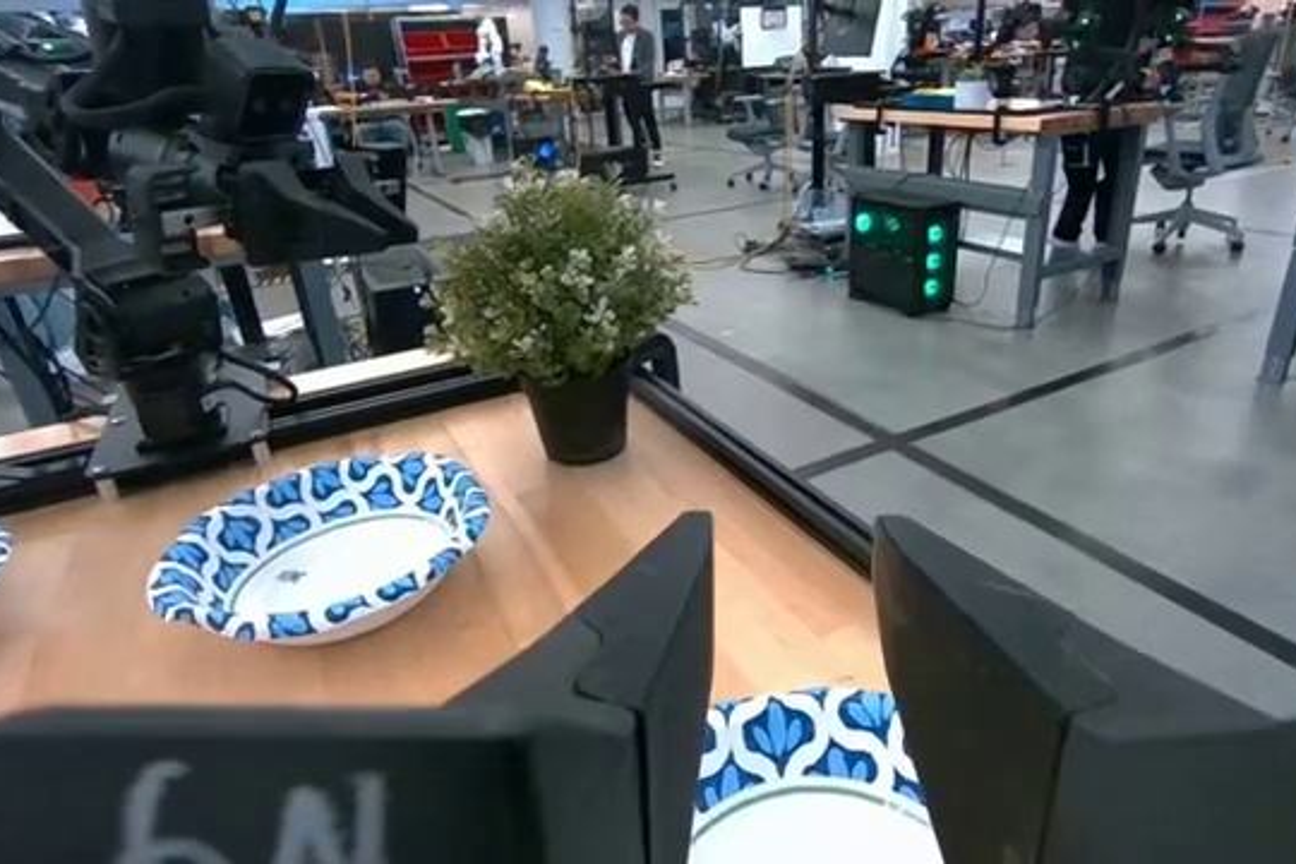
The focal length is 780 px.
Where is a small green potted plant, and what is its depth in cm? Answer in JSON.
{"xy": [562, 286], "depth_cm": 50.7}
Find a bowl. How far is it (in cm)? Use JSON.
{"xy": [313, 560], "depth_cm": 50.4}
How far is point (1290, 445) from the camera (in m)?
2.391
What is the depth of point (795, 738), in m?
0.311
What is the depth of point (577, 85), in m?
4.964
